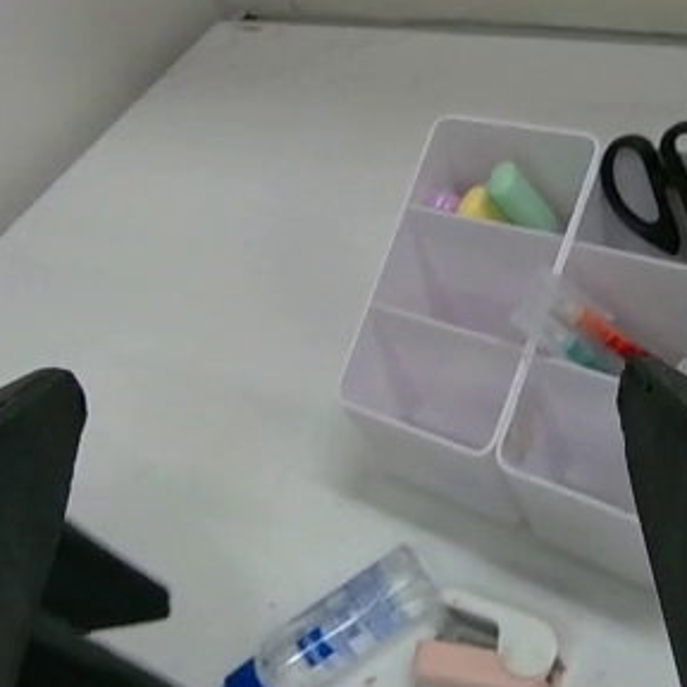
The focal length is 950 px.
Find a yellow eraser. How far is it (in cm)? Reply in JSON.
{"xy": [475, 206], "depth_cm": 47.0}
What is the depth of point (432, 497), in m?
0.496
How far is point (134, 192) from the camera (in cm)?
80.3
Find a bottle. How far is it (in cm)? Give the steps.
Location: (390, 595)
Endpoints: (293, 621), (332, 678)
Span in the image = sqrt((332 - 293)**2 + (678 - 621)**2) = 69 px
Actual span ~ 3.1 cm
Distance = focal length * actual span / span in the image = 950 * 3.1 / 69 = 42.7 cm
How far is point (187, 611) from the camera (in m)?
0.498
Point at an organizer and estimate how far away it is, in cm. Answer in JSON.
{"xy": [506, 428], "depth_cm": 41.9}
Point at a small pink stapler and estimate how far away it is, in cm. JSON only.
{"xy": [490, 654], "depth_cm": 40.4}
